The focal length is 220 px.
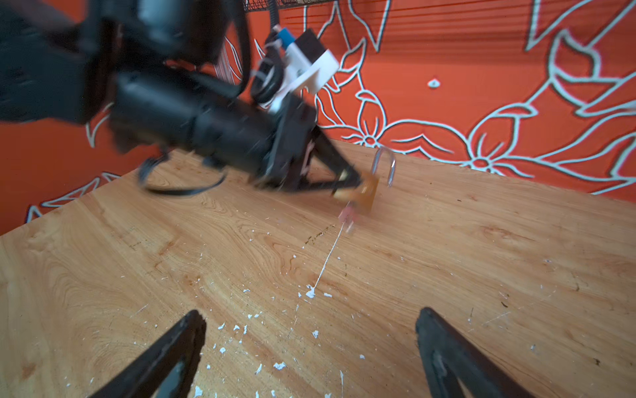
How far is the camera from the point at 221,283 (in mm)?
298

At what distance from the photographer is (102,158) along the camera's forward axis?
1.812 ft

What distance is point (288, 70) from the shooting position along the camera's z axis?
0.690ft

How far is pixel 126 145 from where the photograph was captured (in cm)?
16.0

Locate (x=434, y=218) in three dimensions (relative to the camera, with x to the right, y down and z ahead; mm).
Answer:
(193, 38, 346)

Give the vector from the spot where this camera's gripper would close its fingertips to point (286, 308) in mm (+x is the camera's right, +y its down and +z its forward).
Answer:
(-28, 79, 169)

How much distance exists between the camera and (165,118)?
0.502ft

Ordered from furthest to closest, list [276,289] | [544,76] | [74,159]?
1. [74,159]
2. [544,76]
3. [276,289]

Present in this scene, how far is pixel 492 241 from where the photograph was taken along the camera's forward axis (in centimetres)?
30.5

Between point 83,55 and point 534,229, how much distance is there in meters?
0.494

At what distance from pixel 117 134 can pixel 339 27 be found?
1.561ft

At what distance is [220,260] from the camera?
32.7 cm

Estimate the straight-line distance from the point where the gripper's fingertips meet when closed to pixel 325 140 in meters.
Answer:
0.152

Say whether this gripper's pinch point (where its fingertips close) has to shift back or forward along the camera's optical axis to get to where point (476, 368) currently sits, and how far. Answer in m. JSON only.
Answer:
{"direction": "back", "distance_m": 0.031}

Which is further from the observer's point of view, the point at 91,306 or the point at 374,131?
the point at 374,131

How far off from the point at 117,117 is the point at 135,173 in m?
0.512

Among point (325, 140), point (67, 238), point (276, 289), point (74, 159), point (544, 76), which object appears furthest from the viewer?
point (74, 159)

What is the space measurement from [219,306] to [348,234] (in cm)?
19.5

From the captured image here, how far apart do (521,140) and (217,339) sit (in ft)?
1.803

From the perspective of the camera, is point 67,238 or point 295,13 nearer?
point 67,238

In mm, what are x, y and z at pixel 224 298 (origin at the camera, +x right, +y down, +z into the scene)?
(-109, 126, 282)

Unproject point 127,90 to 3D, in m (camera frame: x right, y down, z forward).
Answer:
(-0.117, -0.061, 0.143)

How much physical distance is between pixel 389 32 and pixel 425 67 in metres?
0.094

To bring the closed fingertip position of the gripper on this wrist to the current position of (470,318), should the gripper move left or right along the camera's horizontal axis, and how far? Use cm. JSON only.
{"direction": "right", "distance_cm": 17.1}

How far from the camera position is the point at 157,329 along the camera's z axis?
0.260m

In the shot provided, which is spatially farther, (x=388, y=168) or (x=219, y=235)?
(x=388, y=168)

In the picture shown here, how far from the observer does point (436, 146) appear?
0.478 metres
